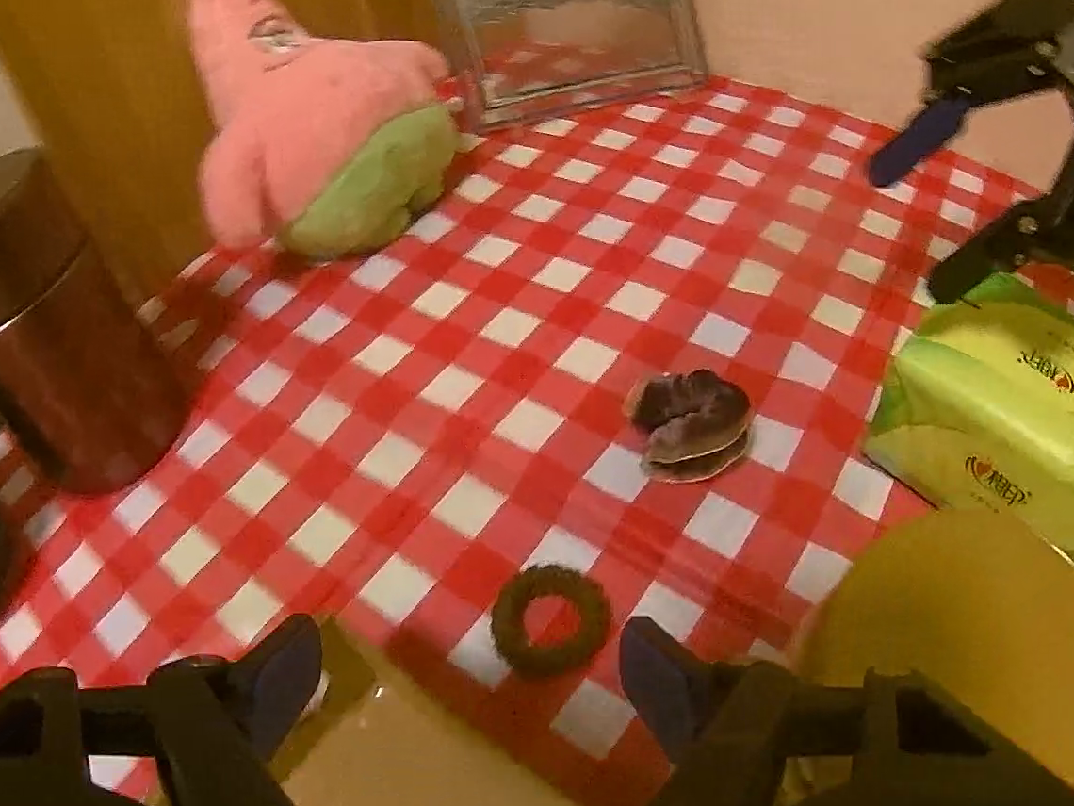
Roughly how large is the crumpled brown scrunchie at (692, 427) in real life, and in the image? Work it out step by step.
True size ≈ 5.1 cm
Opposite edges: (684, 373), (702, 479)
Size in the image = sqrt((702 - 684)^2 + (479 - 373)^2) = 108 px
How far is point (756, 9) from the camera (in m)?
0.49
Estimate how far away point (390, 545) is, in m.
0.34
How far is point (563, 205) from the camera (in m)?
0.47
